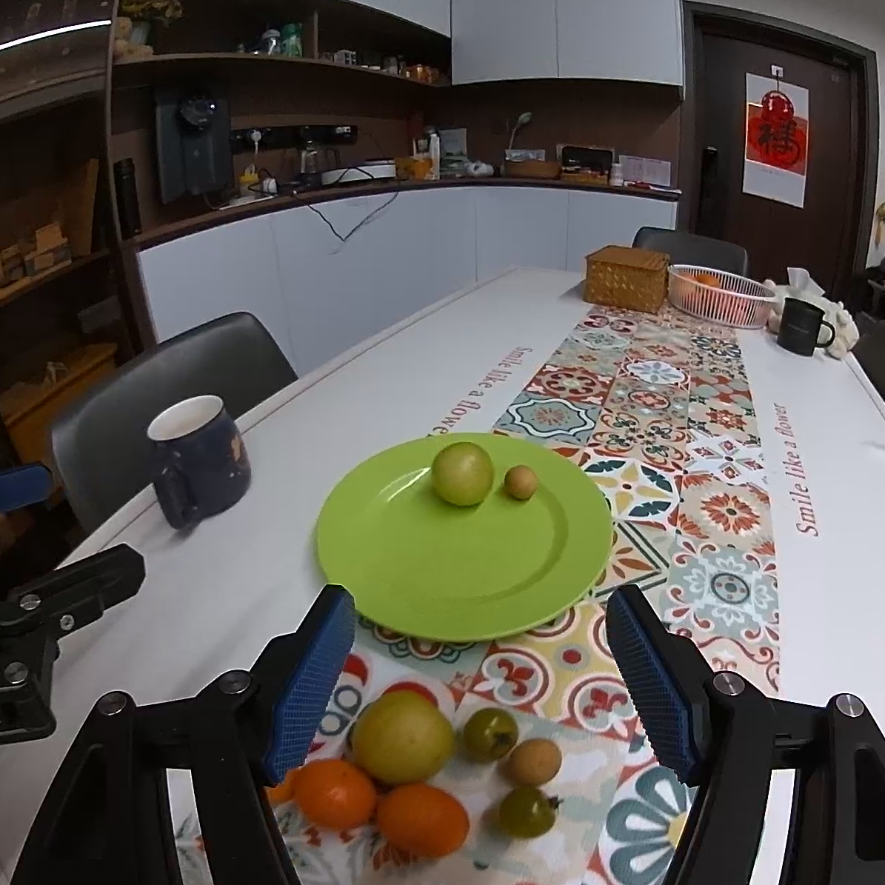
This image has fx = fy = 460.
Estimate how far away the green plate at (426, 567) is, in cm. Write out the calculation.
Physical size ≈ 21.4 cm
Opposite edges: (316, 537), (611, 537)
Size in pixels = 611 - 316 = 295 px
Depth = focal length · physical size / size in pixels = 460 · 21.4 / 295 = 33.4 cm
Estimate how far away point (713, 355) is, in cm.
65.9
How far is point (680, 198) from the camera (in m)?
1.572
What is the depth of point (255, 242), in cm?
92.9
